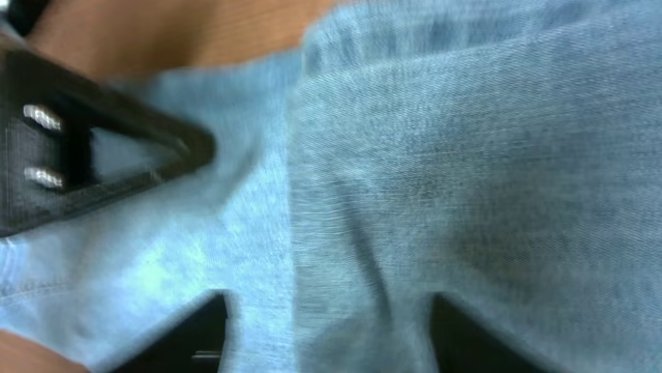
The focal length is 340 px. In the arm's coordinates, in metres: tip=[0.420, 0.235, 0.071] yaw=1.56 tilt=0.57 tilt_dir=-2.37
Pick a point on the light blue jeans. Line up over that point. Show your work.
Light blue jeans: pixel (438, 166)
Spot straight below the gripper: (392, 251)
Offset right in the image ≈ 0.021 m
Offset up in the image ≈ 0.041 m
Image right, in the arm's axes = (cos(yaw), sin(yaw)) = (cos(1.56), sin(1.56)) = (0.011, 1.000)
Image up, in the arm's axes = (-sin(yaw), cos(yaw)) = (-1.000, 0.011)
Move = offset right × image right + offset up × image up = 0.021 × (0.011, 1.000) + 0.041 × (-1.000, 0.011) = (-0.041, 0.021) m
Goal = tip + move = (0.420, 0.235) + (-0.041, 0.021) = (0.379, 0.256) m
Distance to move = √((-0.041)² + 0.021²) = 0.046 m
Lined up before the move (within 0.02 m)? 0.046 ≥ 0.02, so no
